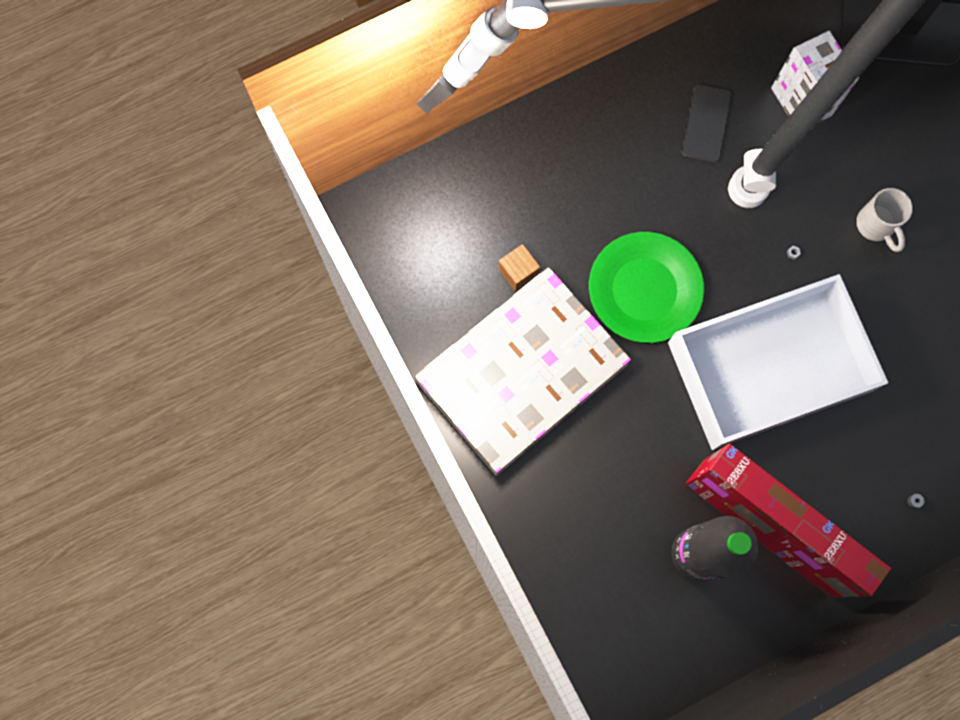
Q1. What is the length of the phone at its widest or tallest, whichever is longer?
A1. about 0.14 m

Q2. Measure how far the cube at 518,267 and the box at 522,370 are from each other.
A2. about 0.18 m

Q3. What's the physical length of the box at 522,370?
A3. about 0.30 m

